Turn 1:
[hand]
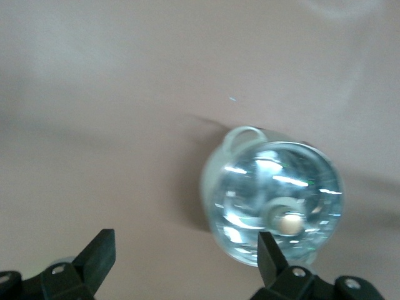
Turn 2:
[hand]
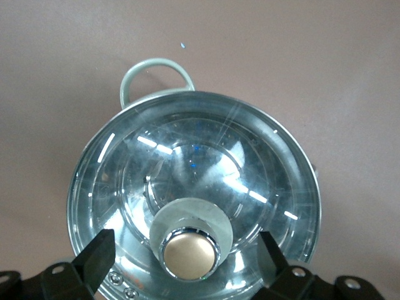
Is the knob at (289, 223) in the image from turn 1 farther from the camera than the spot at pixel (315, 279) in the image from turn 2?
Yes.
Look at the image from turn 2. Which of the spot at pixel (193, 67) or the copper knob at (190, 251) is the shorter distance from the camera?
The copper knob at (190, 251).
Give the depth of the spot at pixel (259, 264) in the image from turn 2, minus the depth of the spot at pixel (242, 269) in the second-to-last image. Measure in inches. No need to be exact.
-18 inches.
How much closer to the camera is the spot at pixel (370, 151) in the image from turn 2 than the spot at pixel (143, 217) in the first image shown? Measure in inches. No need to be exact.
8 inches.
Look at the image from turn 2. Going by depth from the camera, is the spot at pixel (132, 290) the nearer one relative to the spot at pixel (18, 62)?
Yes.
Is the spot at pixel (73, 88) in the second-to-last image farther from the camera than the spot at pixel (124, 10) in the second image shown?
Yes.
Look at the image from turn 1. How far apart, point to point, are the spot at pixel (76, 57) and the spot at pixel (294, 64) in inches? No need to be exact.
17 inches.
